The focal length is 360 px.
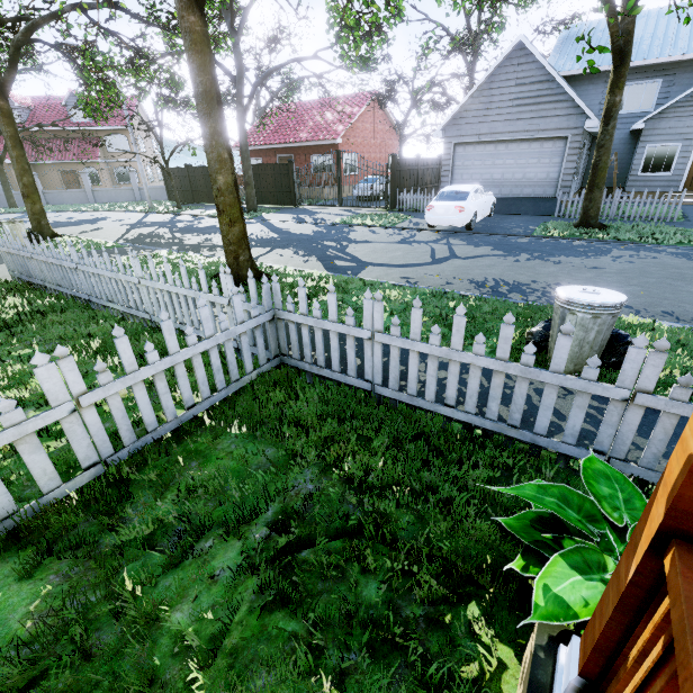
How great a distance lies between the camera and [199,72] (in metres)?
6.29

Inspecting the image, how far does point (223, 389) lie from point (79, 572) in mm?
1777

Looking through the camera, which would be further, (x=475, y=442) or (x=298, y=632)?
(x=475, y=442)

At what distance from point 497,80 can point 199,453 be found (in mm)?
19734

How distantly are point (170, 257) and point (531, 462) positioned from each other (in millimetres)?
11058

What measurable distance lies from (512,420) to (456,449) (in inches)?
20.5

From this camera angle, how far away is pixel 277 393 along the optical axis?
3721mm

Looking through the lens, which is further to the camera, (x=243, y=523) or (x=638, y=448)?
(x=638, y=448)

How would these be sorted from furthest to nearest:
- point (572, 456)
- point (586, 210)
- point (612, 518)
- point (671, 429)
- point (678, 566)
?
point (586, 210) → point (572, 456) → point (671, 429) → point (612, 518) → point (678, 566)

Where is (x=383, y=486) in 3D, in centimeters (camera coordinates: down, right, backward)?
(106, 28, -270)

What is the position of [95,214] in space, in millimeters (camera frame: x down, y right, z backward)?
(-8674, -16512, -24010)

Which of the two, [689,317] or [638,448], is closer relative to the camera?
[638,448]

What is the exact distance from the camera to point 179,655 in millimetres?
1778

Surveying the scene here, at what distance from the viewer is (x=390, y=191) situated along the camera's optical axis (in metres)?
18.6

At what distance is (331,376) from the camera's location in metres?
3.93

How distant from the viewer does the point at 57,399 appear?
2467mm

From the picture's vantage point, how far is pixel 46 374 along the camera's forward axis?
238cm

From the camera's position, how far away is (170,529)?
2418 mm

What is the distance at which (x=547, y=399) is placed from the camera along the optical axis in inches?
107

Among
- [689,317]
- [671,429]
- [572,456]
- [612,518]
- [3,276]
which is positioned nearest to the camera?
[612,518]

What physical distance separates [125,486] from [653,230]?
1597cm

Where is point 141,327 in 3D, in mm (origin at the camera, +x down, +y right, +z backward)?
(-272, -3045, -5393)

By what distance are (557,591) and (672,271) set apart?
9514 mm
